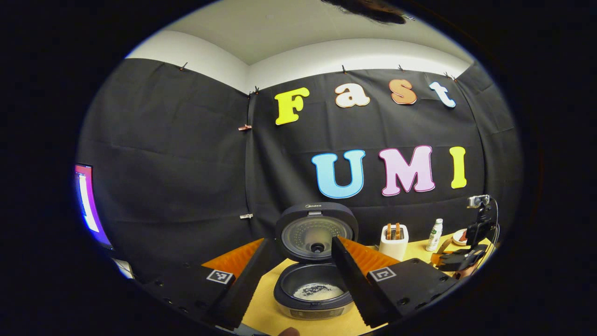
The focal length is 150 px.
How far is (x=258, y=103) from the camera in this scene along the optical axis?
119.1 centimetres

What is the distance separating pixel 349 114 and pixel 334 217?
0.796m

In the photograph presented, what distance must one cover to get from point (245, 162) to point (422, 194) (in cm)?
126.4

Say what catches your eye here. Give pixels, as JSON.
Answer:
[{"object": "monitor", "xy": [86, 205]}, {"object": "rice cooker", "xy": [313, 298]}]

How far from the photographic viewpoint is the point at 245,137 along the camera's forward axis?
3.759 feet

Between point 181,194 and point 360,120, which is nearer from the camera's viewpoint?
point 181,194

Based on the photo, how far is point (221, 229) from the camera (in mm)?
782

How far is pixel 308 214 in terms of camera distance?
0.364 m

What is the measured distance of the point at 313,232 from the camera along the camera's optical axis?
15.98 inches

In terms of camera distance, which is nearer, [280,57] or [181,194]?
[181,194]

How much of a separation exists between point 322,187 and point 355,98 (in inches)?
28.57

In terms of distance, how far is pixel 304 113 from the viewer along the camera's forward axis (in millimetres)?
1009

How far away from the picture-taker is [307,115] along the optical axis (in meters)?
0.999

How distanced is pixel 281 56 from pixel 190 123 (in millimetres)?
1460

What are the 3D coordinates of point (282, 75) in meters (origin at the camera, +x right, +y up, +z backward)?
(-0.158, 1.088, -1.243)

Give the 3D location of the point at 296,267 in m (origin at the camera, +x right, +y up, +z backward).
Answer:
(-0.005, -0.374, -0.399)

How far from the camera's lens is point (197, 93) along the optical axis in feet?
2.376

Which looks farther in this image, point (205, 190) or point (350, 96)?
point (350, 96)
